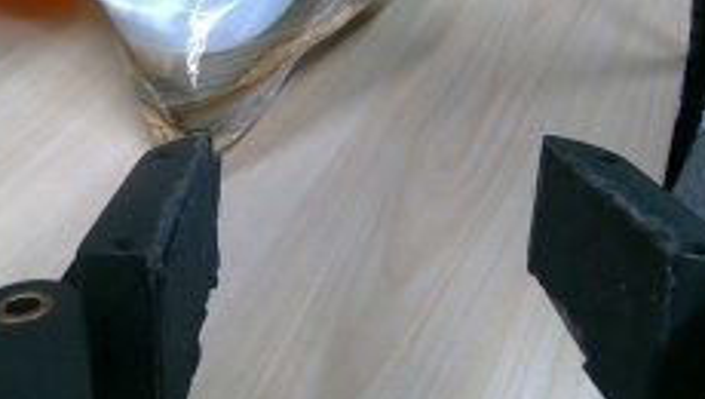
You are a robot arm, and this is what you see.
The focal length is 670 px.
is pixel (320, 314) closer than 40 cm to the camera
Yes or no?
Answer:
yes
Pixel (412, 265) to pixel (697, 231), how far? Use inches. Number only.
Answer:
5.1
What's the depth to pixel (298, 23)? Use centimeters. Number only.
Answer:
22.5
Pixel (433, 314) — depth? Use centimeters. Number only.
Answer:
19.5
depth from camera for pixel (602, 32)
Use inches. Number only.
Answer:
11.7
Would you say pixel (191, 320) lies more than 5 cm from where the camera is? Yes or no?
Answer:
yes
